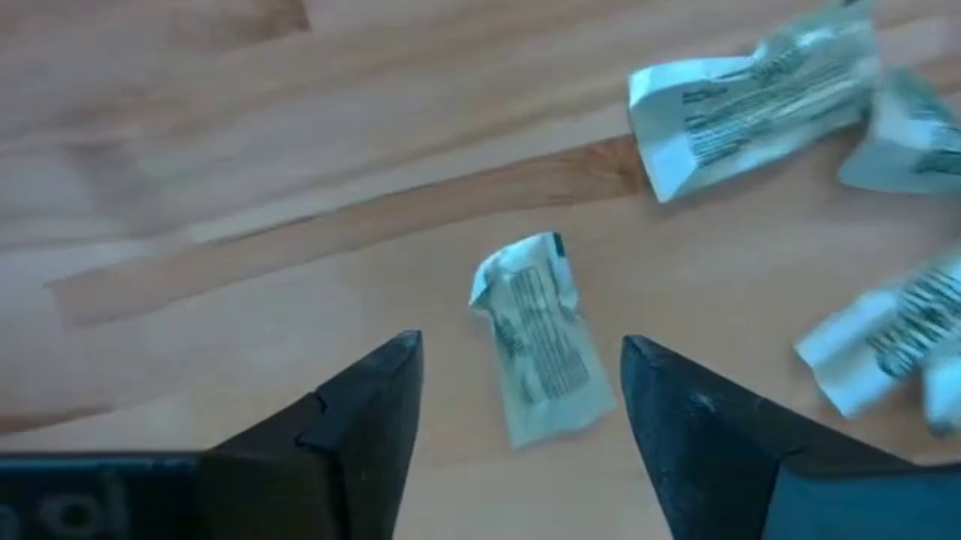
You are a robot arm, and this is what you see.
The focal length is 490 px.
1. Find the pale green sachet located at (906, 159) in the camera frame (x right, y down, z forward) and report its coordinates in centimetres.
[10.4, -2.8, 11.9]
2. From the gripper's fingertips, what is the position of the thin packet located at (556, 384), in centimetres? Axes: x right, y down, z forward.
[1.2, 1.4, 3.8]
